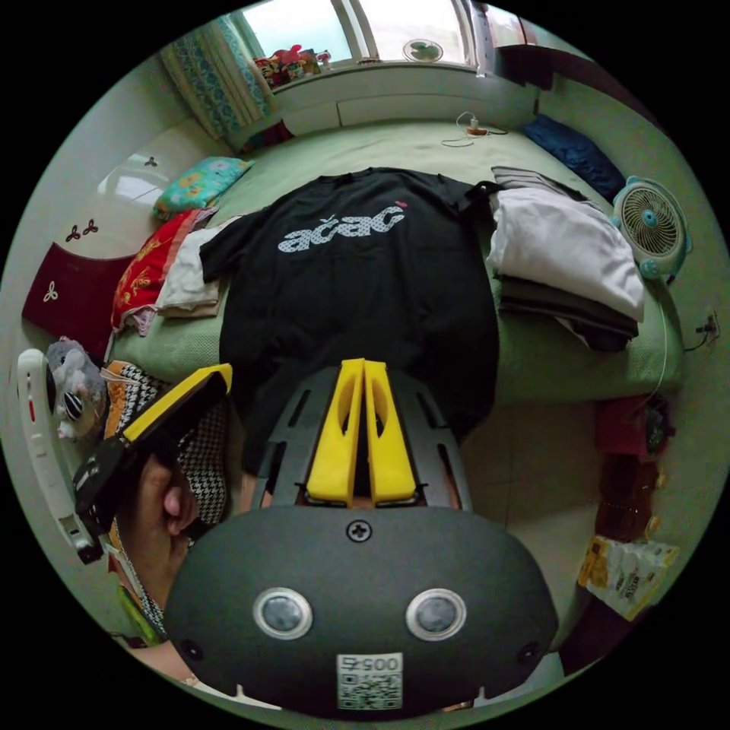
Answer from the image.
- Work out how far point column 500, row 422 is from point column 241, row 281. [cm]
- Roughly 86.9 centimetres.
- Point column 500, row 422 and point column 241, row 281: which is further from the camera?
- Point column 500, row 422, it's more distant.
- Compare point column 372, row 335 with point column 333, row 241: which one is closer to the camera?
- The closer one is point column 372, row 335.
